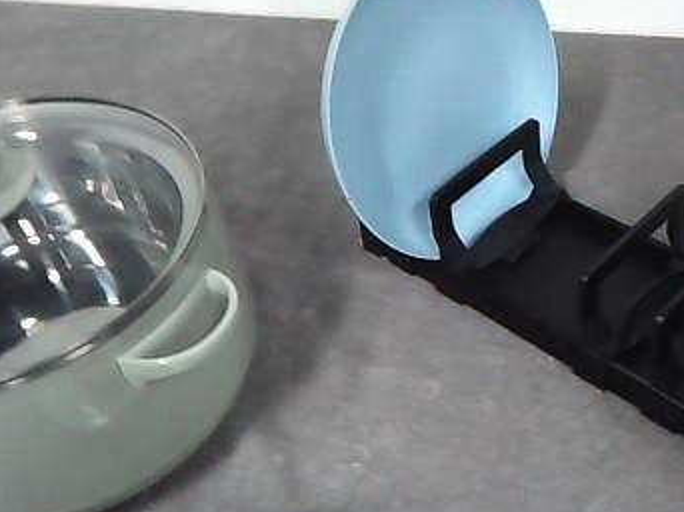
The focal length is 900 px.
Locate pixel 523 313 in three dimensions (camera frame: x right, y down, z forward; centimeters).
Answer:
(11.5, 3.6, 56.7)

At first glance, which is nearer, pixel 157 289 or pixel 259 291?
pixel 157 289

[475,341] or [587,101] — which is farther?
[587,101]

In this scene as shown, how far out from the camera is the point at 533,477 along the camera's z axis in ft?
1.65

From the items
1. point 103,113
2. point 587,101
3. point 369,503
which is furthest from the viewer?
point 587,101

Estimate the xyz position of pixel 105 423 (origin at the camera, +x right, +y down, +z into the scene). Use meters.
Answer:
(-0.121, 0.086, 0.465)

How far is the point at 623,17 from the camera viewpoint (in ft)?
2.65

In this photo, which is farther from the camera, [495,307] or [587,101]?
[587,101]

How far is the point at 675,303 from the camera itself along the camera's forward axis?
480 millimetres

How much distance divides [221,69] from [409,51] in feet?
1.03

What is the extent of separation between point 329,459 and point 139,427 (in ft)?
0.38

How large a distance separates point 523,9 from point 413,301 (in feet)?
0.69

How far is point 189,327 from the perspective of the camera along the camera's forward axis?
18.77 inches

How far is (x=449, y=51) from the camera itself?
0.61 m

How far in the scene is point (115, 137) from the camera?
0.57 meters

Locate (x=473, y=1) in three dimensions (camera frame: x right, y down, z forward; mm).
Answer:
(87, -167, 609)

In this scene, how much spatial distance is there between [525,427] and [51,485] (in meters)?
0.27

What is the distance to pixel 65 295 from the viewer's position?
2.010 feet

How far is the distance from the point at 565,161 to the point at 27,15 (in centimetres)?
59.8

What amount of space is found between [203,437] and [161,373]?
84mm

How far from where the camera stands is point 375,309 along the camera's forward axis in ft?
2.02

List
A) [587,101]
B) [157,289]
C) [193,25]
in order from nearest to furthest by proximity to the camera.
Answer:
[157,289] → [587,101] → [193,25]

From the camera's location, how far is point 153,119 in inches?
22.25
